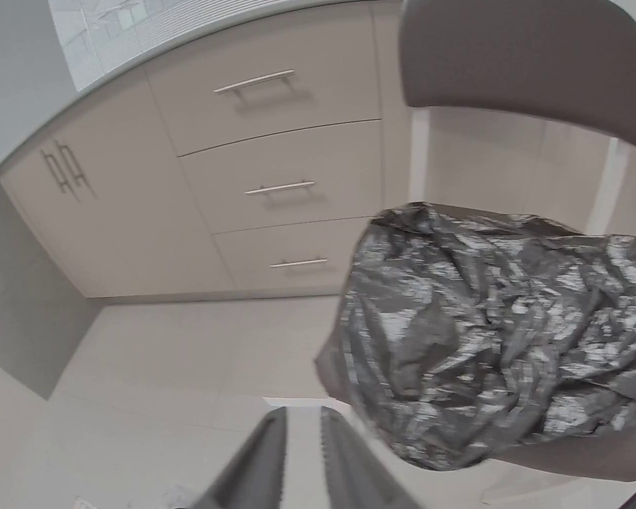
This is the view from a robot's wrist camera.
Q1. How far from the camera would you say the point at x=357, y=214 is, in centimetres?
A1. Roughly 61.5 centimetres.

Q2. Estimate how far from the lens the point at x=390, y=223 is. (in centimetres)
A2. That's 35.3 centimetres.

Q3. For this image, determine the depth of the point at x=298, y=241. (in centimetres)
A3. The depth is 67.5 centimetres.

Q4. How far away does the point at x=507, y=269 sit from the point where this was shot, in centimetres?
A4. The depth is 22.3 centimetres.

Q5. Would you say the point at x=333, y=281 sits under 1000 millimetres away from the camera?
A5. yes

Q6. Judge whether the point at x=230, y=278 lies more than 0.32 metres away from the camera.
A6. yes

